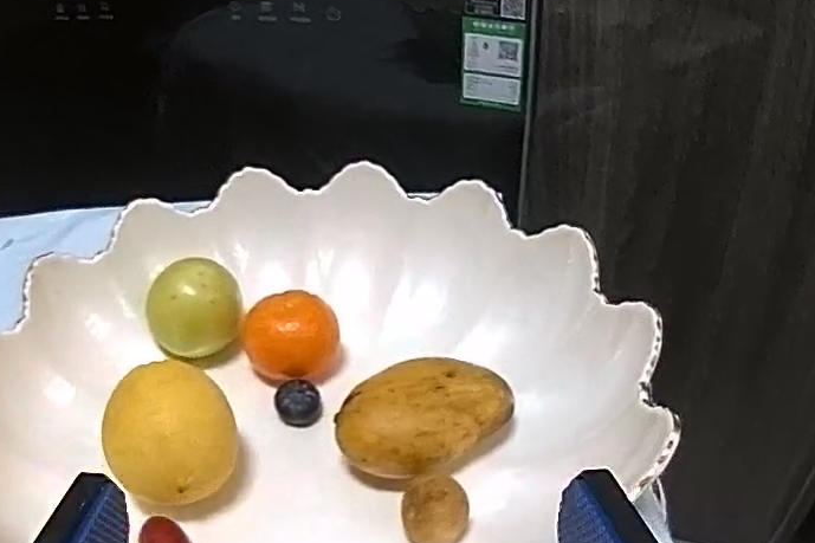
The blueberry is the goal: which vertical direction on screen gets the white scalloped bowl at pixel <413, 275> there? down
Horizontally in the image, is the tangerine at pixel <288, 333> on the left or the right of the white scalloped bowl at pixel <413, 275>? left
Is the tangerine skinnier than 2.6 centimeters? no
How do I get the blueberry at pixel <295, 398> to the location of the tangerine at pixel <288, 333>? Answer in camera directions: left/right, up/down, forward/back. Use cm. left 0, up 3, forward 1
